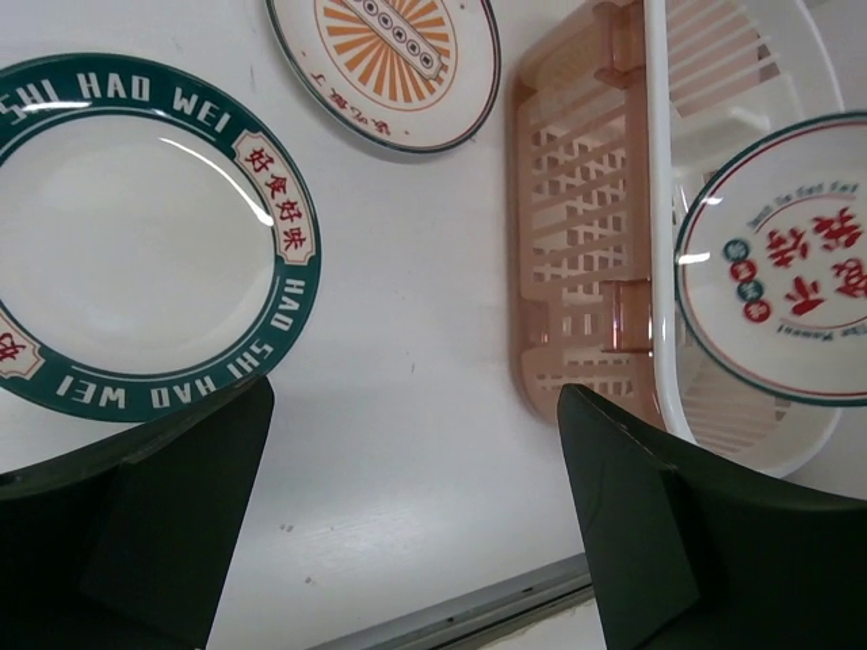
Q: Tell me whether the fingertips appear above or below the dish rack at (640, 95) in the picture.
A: below
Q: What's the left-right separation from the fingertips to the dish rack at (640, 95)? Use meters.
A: 0.132 to the right
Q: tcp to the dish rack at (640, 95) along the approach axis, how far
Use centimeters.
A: 23.9
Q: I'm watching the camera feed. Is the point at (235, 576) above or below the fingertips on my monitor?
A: below
